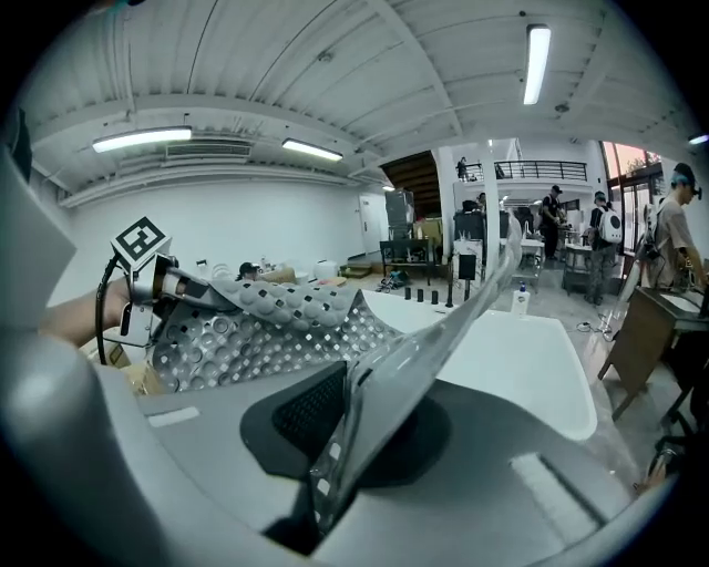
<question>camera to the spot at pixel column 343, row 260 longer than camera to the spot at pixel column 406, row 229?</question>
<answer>yes</answer>
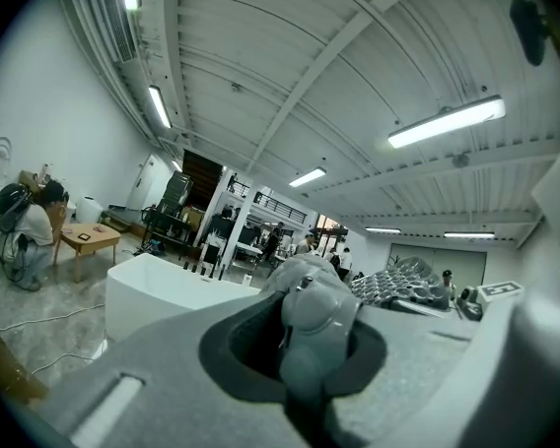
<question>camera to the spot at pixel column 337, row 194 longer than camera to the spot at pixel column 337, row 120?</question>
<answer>yes</answer>
